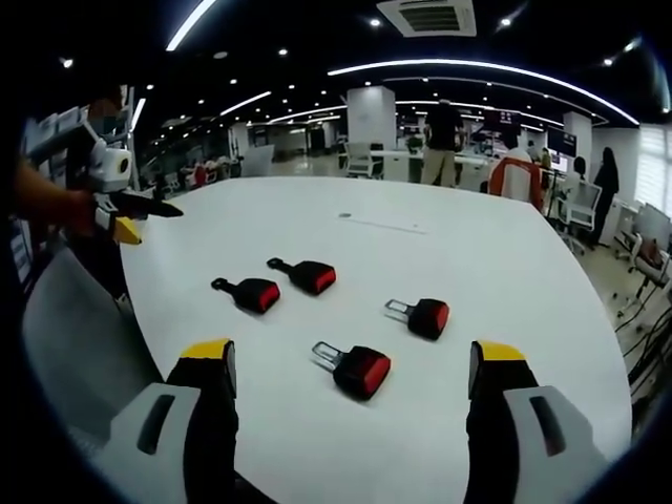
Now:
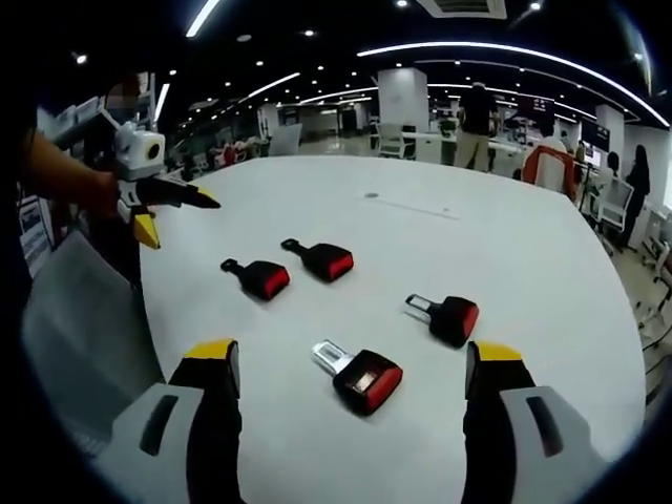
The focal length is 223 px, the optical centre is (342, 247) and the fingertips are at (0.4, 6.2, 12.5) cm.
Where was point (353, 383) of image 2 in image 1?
[351, 372]
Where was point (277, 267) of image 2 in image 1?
[268, 283]
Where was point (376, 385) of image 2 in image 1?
[371, 372]
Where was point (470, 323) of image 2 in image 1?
[443, 319]
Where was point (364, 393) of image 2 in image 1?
[362, 379]
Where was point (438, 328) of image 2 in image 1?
[415, 325]
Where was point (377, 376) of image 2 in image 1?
[371, 364]
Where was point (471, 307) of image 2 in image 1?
[442, 306]
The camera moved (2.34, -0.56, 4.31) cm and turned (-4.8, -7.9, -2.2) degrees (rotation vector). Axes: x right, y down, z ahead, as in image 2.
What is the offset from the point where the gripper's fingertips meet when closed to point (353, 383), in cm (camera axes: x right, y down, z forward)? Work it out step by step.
Match in image 1: (351, 372)
Lens distortion: too large to triangulate
Depth by eye ≈ 16.4 cm
Right of the camera ≈ 0.9 cm
Down from the camera ≈ 11.6 cm
Offset = (right, down, depth) − fingertips = (0.9, 11.6, 16.4) − (0.4, 6.2, 12.5) = (0.5, 5.4, 3.9) cm
Between the fingers? no
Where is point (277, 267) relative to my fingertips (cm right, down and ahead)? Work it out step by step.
Match in image 1: (268, 283)
Lens distortion: too large to triangulate
Depth by eye ≈ 31.6 cm
Right of the camera ≈ -9.4 cm
Down from the camera ≈ 2.8 cm
Offset = (right, down, depth) − fingertips = (-9.4, 2.8, 31.6) − (0.4, 6.2, 12.5) = (-9.8, -3.4, 19.1) cm
Between the fingers? no
